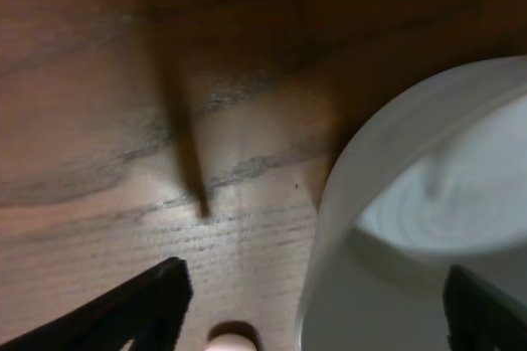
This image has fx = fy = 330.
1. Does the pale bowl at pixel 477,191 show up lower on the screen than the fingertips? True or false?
False
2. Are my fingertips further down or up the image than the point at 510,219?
Down
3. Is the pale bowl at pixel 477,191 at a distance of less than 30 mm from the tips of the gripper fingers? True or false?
False
